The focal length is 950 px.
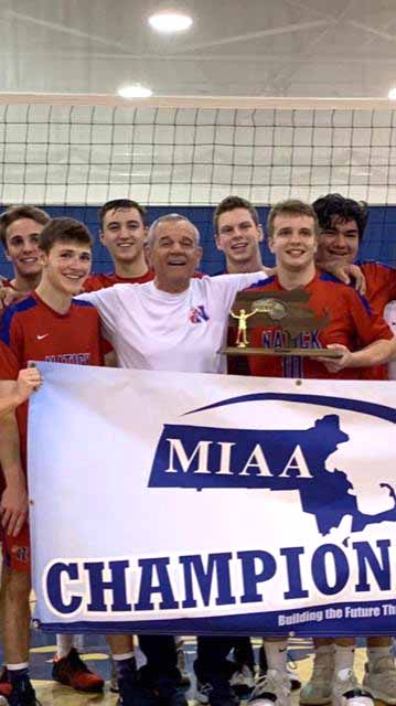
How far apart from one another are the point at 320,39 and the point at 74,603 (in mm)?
10970

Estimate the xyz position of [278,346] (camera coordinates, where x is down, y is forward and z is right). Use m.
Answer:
(-0.03, 4.00, 0.34)

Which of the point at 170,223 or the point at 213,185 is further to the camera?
the point at 213,185

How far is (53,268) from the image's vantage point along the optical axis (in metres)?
4.03

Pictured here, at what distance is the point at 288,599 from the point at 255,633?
19 cm

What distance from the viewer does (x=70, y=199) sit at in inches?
512

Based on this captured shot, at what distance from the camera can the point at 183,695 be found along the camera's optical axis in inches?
160

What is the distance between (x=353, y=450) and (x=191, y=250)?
1.08 meters

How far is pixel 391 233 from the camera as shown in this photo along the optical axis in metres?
11.5

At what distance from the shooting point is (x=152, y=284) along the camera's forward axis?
4156mm

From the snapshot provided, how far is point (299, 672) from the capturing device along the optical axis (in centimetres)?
454

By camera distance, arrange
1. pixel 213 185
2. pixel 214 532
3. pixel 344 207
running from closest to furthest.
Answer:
pixel 214 532, pixel 344 207, pixel 213 185

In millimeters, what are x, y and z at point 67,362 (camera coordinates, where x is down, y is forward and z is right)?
(40, 4051, -554)

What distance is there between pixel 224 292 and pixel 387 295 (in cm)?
92

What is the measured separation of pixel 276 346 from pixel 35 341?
3.32 feet

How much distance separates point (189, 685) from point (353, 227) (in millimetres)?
2289

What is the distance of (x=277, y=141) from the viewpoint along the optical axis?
42.1 ft

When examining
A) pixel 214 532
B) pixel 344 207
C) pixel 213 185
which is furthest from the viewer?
pixel 213 185

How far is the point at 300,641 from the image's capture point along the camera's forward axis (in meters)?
5.14

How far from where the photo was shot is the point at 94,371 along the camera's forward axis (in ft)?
12.6

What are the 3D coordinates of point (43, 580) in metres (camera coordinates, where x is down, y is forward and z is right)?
(0.89, 3.72, -0.60)

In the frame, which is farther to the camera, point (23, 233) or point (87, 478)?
point (23, 233)

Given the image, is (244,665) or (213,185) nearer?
(244,665)
